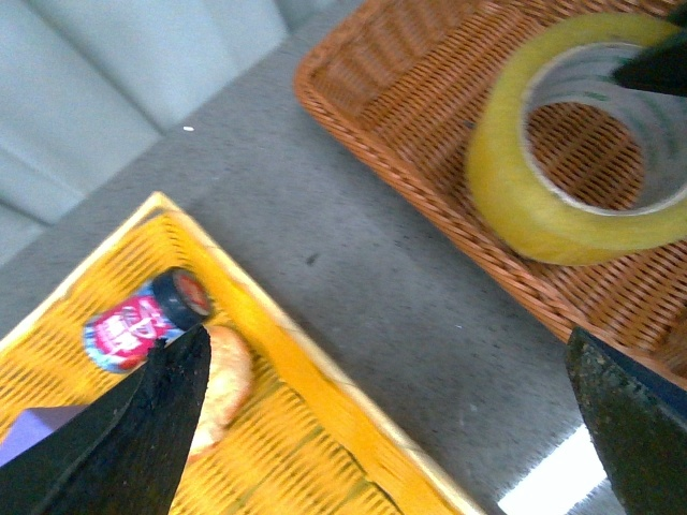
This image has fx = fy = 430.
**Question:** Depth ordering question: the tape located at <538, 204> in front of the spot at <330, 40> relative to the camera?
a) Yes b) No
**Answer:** a) Yes

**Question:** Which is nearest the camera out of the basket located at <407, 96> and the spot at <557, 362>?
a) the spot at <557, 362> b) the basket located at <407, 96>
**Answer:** a) the spot at <557, 362>

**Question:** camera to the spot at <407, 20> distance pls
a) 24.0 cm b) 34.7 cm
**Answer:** b) 34.7 cm

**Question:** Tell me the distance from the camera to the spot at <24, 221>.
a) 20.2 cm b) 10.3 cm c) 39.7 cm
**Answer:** c) 39.7 cm

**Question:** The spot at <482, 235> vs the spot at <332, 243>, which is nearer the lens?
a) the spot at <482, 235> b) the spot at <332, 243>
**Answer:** a) the spot at <482, 235>

